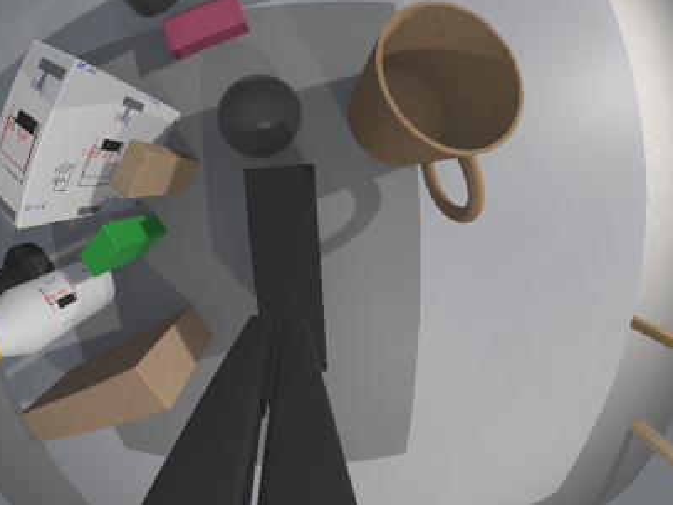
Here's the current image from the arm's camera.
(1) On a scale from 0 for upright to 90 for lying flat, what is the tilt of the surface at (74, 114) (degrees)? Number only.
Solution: 0
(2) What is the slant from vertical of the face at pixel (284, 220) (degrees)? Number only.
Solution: 90
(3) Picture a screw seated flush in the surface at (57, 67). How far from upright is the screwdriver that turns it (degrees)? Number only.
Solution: 0
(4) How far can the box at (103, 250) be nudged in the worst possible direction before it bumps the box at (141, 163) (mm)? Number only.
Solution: 28
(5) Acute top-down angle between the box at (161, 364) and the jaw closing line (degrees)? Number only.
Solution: 30
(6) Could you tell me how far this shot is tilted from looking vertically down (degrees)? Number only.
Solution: 14
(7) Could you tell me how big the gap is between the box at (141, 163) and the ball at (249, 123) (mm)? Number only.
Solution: 29
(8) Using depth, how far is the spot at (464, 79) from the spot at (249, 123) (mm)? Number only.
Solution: 141
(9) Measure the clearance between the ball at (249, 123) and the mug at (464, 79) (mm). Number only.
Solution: 34
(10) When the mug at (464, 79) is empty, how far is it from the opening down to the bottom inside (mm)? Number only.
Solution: 98
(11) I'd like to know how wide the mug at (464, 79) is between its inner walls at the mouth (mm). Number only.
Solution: 75
